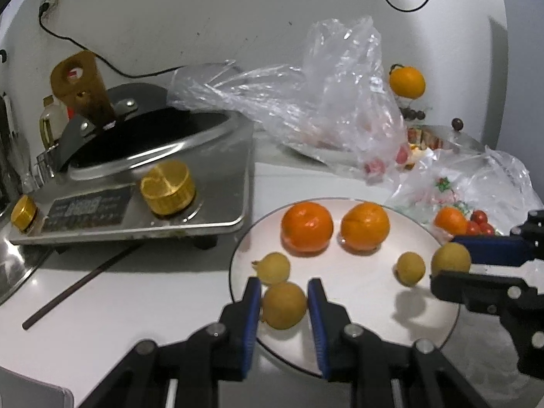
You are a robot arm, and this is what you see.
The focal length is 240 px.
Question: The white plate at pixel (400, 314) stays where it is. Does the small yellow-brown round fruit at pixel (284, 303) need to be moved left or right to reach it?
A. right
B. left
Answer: A.

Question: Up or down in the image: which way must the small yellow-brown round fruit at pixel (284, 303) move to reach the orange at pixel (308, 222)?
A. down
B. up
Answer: B.

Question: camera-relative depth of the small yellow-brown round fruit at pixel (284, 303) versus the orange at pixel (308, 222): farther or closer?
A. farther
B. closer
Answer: B.

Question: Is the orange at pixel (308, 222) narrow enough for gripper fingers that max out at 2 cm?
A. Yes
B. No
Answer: B.

